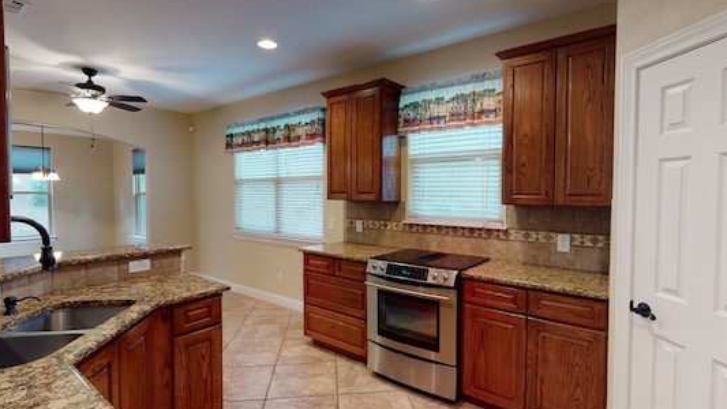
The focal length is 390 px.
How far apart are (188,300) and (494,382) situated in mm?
1935

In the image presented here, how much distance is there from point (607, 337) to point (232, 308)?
4.08 m

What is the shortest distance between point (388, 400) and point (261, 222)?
310 cm

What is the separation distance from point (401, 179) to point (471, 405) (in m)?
1.92

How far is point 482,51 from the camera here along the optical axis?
10.1 ft

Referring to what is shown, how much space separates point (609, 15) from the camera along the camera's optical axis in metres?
2.49

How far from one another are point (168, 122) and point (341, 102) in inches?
138

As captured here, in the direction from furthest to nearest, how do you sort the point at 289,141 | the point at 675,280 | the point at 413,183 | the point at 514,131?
the point at 289,141 → the point at 413,183 → the point at 514,131 → the point at 675,280

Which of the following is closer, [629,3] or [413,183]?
[629,3]

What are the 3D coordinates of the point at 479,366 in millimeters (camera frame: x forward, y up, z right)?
(2547, -1076, 775)

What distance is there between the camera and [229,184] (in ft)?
18.3

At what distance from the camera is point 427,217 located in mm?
3489

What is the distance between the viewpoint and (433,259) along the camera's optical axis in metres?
3.00

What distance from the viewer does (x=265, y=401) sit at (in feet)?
9.00

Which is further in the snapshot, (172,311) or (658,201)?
(172,311)

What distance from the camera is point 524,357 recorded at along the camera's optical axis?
2.35 meters

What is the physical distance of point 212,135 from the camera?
5831 mm

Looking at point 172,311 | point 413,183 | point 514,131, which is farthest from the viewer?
point 413,183

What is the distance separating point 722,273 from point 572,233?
1.20 m

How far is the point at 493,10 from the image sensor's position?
2.61m

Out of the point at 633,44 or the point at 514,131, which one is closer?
the point at 633,44

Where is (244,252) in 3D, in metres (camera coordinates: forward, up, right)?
(5.40, -0.67, -1.63)

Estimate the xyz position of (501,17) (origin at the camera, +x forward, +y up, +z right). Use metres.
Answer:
(2.72, 1.33, 0.98)
